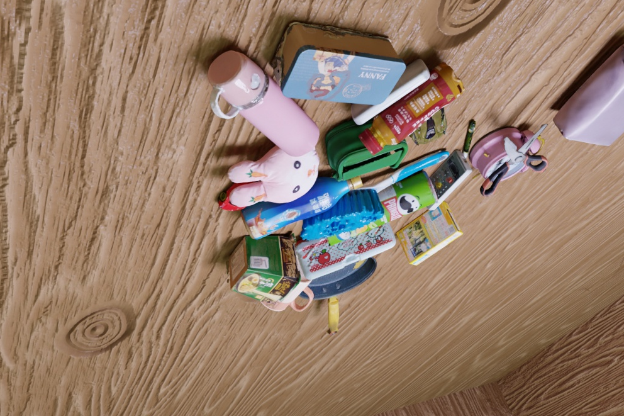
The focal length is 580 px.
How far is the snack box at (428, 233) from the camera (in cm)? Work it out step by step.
Edge pixels: (403, 250), (453, 217)
True span parallel to the image plane: about 13.7 cm
Apparent span = sqrt((453 - 403)^2 + (250 - 217)^2) = 60 px
Distance from the camera = focal length * true span / apparent span = 580 * 13.7 / 60 = 132.4 cm
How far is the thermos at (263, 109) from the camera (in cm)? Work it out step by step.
Edge pixels: (210, 64), (304, 154)
True span parallel to the image plane: about 18.1 cm
Apparent span = sqrt((304 - 210)^2 + (154 - 64)^2) = 130 px
Distance from the camera = focal length * true span / apparent span = 580 * 18.1 / 130 = 80.8 cm
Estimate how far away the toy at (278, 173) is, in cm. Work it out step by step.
Edge pixels: (228, 176), (319, 165)
True span parallel to the image plane: about 14.8 cm
Apparent span = sqrt((319 - 228)^2 + (176 - 165)^2) = 92 px
Distance from the camera = focal length * true span / apparent span = 580 * 14.8 / 92 = 93.3 cm
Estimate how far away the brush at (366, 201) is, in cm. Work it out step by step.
Edge pixels: (302, 225), (447, 157)
True span parallel to the image plane: about 30.3 cm
Apparent span = sqrt((447 - 302)^2 + (225 - 157)^2) = 160 px
Distance from the camera = focal length * true span / apparent span = 580 * 30.3 / 160 = 109.8 cm
